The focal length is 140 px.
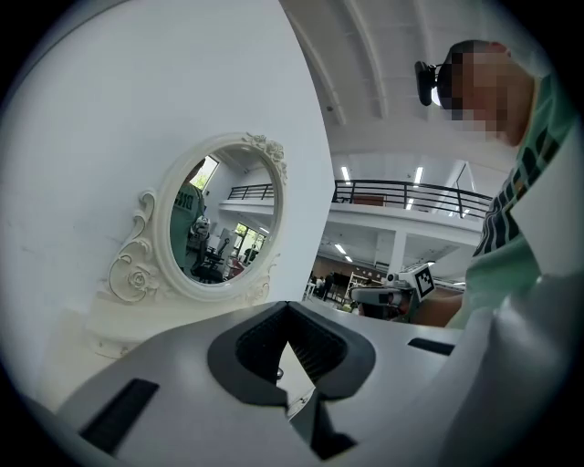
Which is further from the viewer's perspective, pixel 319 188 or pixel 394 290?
pixel 319 188

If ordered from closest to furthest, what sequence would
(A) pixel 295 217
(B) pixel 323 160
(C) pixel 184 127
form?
(C) pixel 184 127 → (A) pixel 295 217 → (B) pixel 323 160

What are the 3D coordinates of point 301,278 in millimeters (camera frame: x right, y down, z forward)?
(89, 370, 1082)

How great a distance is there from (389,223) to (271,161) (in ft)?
9.758

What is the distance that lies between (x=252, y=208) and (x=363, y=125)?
523.1cm

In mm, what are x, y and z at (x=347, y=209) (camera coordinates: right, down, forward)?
(1370, -581, 3166)

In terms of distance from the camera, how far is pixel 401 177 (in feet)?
14.213

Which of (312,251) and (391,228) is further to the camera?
(391,228)

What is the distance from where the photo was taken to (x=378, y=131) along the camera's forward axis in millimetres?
3519

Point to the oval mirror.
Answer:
(220, 218)

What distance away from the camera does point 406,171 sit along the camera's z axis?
4.069 metres

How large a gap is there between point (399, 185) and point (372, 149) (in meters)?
2.042

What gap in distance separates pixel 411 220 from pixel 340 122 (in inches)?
149.02

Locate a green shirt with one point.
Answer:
(519, 247)

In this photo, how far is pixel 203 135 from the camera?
1.083ft

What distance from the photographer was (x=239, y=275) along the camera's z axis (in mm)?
579

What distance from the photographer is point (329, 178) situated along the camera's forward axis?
1.260 m

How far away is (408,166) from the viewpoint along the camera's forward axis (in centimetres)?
388.1

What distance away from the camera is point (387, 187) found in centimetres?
308.7
